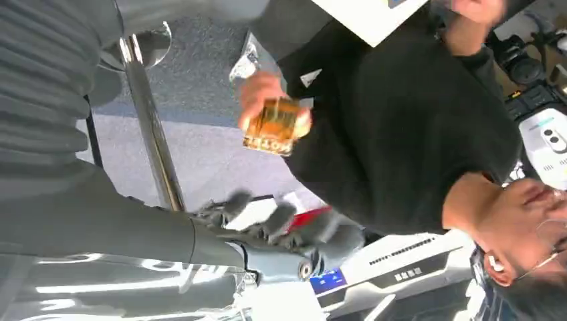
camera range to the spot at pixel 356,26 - 0.425 metres
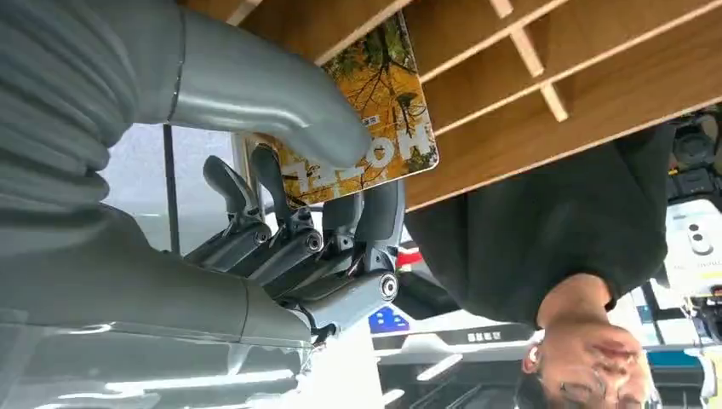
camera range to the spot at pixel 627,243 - 0.641 metres
